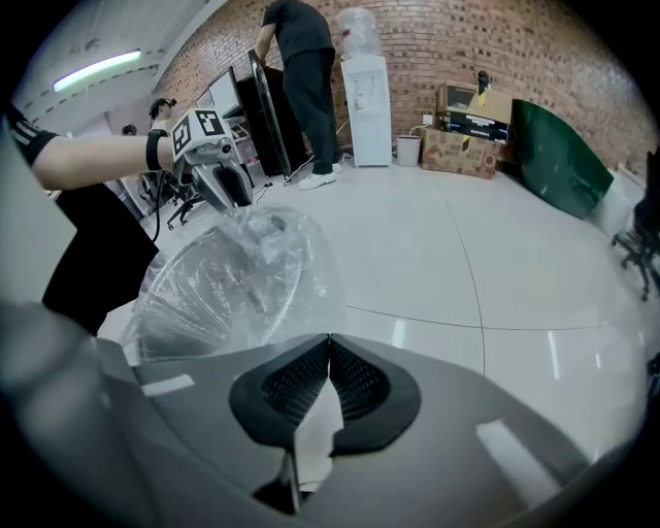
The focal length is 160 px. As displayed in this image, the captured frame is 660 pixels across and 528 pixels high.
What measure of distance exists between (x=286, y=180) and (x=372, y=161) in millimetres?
755

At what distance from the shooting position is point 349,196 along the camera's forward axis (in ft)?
2.80

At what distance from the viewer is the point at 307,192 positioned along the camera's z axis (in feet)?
3.29

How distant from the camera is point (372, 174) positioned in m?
1.05

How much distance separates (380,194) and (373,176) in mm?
303

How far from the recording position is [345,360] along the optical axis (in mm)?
88

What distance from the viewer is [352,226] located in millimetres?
651

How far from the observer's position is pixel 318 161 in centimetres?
93.2

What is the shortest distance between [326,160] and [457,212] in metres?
0.83

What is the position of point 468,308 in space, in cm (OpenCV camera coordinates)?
(37.3, 13.6, 32.7)

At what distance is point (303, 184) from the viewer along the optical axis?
40.11 inches

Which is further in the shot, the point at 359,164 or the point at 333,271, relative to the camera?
the point at 359,164

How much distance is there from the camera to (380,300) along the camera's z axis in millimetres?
405

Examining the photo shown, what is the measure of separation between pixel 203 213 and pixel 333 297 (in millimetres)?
1486

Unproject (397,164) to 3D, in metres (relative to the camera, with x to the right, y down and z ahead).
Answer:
(0.581, -0.819, 1.168)

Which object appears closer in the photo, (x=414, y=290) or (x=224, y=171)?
(x=224, y=171)

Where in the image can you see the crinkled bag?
(222, 279)

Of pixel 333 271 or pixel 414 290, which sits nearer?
pixel 414 290
